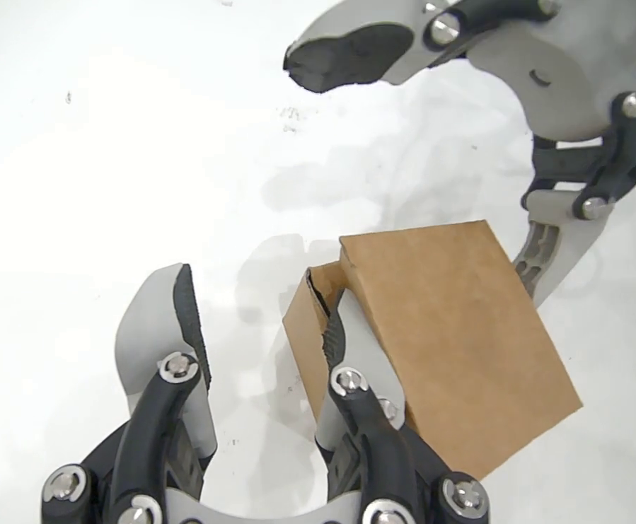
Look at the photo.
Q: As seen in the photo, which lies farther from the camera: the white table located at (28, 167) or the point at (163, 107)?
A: the point at (163, 107)
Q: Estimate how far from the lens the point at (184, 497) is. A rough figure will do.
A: 55 millimeters
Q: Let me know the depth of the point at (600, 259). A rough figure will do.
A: 268 millimeters
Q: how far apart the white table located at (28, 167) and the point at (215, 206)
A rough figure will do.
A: 134 millimeters
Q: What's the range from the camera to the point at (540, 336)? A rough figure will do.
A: 133 millimeters
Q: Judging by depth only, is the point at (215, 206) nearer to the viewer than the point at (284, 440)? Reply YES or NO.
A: NO
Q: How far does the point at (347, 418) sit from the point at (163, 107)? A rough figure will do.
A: 257 millimeters
